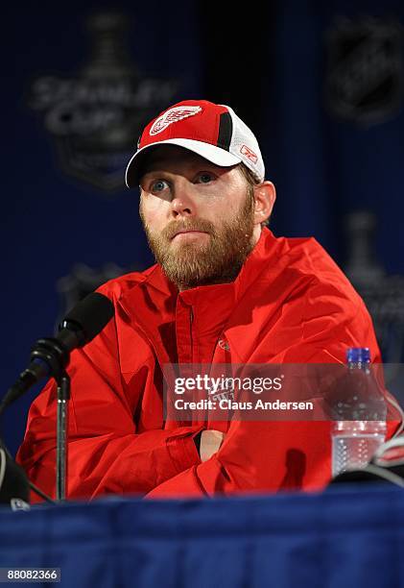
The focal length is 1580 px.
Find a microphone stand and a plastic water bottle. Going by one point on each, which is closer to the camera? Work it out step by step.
Microphone stand: at (61, 379), depth ≈ 205.3 cm
Plastic water bottle: at (367, 414), depth ≈ 241.6 cm
Compare the depths: 205.3 < 241.6
Closer: microphone stand
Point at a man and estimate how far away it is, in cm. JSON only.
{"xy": [200, 326], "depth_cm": 246.7}
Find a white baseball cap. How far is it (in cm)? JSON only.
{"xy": [200, 137], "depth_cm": 246.5}
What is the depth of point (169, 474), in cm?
233.2
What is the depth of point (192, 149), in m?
2.433
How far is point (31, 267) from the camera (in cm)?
365.3
